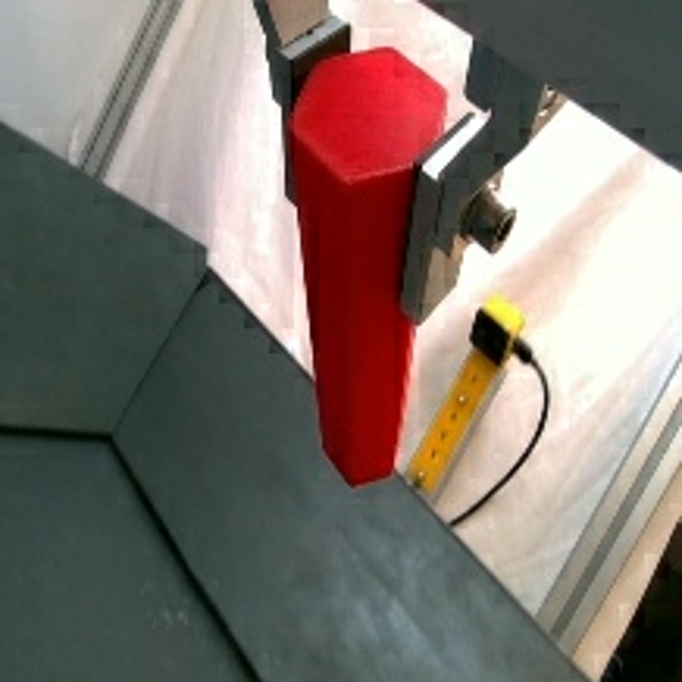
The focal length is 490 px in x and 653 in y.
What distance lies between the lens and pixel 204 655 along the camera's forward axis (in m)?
0.388

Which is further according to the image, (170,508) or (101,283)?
(101,283)

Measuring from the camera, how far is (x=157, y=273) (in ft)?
1.910

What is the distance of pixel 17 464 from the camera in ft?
1.320

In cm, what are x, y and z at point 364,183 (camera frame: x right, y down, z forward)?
(0.6, -2.9, 11.9)

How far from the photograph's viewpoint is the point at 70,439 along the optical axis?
1.554 ft

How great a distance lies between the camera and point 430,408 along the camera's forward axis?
604 mm

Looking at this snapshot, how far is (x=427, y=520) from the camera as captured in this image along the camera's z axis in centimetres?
48.5

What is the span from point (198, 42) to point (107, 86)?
0.205 meters

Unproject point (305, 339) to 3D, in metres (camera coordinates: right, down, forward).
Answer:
(-0.049, -0.002, 0.664)

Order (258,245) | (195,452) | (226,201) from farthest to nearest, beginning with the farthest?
(226,201), (258,245), (195,452)

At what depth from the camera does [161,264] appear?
0.590m

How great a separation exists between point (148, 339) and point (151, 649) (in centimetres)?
28.0

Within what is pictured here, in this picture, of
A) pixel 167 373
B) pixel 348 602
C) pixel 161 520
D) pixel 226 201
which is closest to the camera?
pixel 348 602

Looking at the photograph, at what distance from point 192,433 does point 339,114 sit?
1.427 feet

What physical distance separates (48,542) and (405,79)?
0.372m

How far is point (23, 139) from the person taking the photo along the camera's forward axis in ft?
1.471

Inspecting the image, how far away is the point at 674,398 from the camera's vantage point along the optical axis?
0.472m

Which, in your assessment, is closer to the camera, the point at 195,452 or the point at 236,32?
the point at 195,452

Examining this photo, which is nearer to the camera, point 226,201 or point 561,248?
point 561,248

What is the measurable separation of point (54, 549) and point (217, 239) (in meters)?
0.454

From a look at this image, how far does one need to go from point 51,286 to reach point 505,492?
0.502 metres

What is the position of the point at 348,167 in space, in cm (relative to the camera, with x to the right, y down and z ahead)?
(0.2, -3.2, 11.9)
